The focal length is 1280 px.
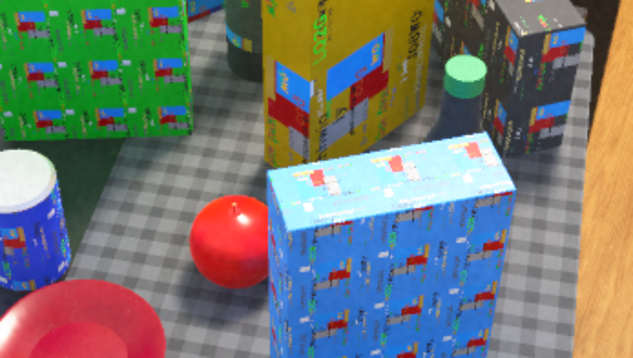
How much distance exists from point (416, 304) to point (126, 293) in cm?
26.4

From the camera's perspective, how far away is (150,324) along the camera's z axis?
1067 mm

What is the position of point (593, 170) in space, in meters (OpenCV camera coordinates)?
(0.471, -0.014, 2.239)

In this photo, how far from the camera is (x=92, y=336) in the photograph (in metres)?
1.07

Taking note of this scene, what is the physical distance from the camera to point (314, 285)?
36.25 inches

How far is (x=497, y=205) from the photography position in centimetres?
90.9

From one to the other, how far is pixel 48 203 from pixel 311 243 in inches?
10.86

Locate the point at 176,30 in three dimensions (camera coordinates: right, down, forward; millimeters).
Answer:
(-127, -135, 1155)

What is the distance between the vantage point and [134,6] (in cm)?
113.3

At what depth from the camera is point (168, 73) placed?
1.19 meters

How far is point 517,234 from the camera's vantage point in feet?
3.83

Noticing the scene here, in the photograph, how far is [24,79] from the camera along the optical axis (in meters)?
1.19

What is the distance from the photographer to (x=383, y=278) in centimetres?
93.5

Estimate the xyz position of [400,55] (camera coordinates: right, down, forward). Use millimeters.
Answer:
(77, -114, 1194)
